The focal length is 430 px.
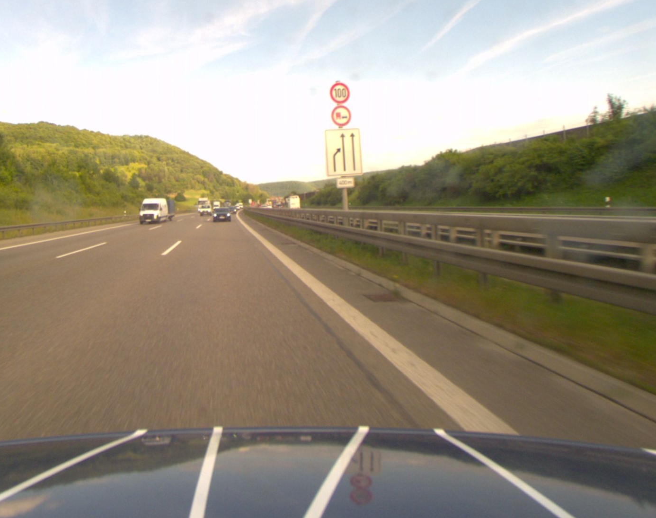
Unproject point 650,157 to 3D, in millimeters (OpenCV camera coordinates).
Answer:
(19266, -6617, 32389)

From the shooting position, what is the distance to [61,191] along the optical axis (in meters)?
51.7

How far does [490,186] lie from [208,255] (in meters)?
35.9

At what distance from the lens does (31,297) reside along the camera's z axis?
7.22 m

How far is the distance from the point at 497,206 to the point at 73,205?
46.4 meters

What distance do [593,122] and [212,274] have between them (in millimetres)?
41829

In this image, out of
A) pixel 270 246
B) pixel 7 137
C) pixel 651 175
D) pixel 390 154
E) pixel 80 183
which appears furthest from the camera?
pixel 80 183

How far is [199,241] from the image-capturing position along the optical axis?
19.5m

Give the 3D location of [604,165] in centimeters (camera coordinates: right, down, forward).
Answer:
(1815, -670, 3496)

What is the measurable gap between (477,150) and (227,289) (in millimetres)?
51239

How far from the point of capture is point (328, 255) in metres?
12.5

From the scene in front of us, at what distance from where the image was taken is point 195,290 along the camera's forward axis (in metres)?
8.31

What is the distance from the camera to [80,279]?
9325 mm

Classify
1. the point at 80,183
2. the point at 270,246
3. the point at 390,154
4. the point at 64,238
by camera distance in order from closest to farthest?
the point at 390,154 → the point at 270,246 → the point at 64,238 → the point at 80,183

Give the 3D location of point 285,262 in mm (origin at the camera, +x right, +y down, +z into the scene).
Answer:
(-1283, 105, 12054)

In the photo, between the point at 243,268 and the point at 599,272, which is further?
the point at 243,268

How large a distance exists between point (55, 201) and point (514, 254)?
52.7 m

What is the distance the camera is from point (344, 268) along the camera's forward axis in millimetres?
10678

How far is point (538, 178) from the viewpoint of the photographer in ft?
134

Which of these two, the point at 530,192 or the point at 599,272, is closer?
the point at 599,272

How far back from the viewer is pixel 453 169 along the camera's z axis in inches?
2053

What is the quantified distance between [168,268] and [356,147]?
7.66 meters

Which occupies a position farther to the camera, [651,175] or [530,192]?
[530,192]
